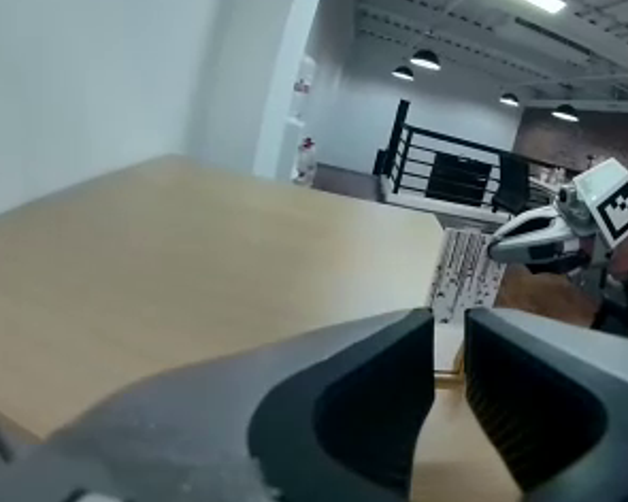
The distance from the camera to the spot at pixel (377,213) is 1.079 meters.
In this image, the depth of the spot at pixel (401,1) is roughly 3.427 meters.
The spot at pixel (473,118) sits 3.834 meters from the camera.
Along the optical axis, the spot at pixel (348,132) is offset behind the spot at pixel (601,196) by 4.184 meters.
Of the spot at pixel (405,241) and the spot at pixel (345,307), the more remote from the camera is the spot at pixel (405,241).
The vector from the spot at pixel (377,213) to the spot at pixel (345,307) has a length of 0.554 meters.
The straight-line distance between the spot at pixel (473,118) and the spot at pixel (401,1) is 2.027 meters.
